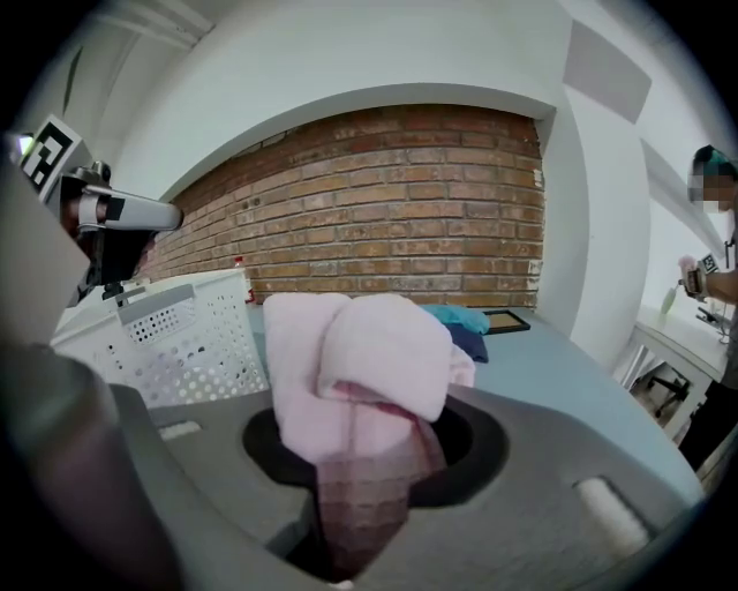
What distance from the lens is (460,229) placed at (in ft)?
1.633

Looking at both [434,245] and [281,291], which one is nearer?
[434,245]

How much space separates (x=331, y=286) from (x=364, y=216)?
0.906 ft

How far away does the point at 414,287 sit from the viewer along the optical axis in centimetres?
58.0

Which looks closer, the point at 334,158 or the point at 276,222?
the point at 334,158

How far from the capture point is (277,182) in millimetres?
553

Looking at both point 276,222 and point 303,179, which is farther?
point 276,222

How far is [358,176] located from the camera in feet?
1.658

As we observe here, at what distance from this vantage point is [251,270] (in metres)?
0.685

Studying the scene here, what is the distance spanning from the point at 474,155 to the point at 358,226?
445 millimetres

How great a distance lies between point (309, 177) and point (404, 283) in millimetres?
500

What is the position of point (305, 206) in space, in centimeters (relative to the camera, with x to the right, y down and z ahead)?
(-24.5, -30.5, 56.4)

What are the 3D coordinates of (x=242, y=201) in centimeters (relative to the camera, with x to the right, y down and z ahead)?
(-56.4, -38.7, 59.9)

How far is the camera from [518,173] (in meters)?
0.402

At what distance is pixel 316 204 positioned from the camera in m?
0.556

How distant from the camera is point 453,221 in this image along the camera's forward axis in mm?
495

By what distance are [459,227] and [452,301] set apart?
0.803 feet

